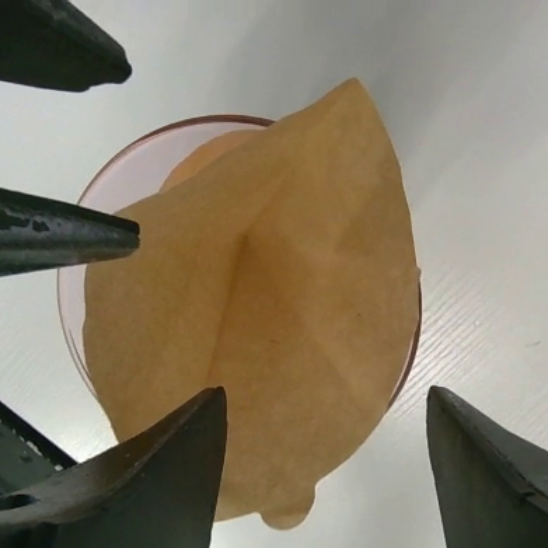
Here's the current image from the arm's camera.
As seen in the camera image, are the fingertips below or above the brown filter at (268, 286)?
Below.
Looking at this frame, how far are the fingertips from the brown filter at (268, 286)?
Approximately 36 mm.
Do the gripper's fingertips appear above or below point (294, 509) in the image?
Above.
